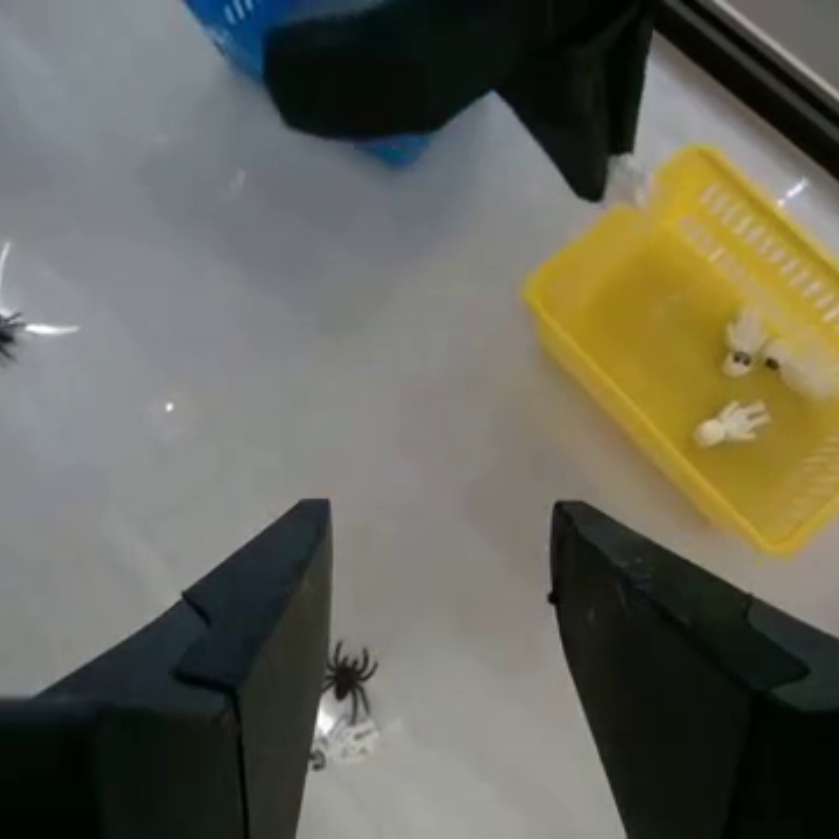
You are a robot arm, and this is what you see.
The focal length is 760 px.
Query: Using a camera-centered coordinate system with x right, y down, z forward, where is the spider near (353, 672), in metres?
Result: (-0.015, 0.116, 0.341)
